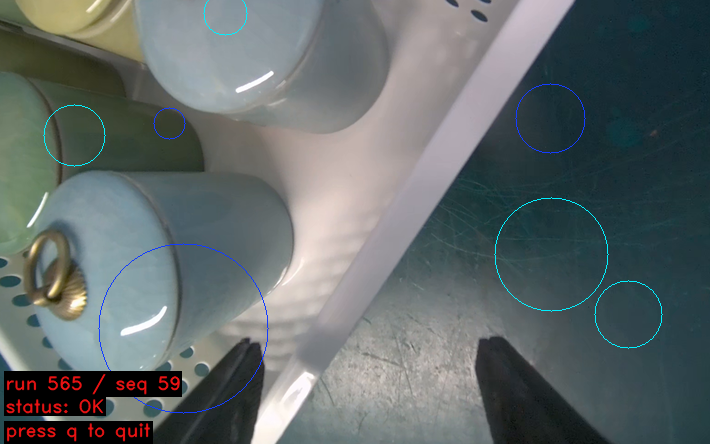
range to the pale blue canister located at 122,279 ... 111 millimeters
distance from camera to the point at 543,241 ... 154 millimeters
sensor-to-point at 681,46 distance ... 126 millimeters
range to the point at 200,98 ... 98 millimeters
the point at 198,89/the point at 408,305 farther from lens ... the point at 408,305
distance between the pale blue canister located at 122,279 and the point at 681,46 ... 243 millimeters
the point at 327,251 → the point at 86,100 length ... 133 millimeters
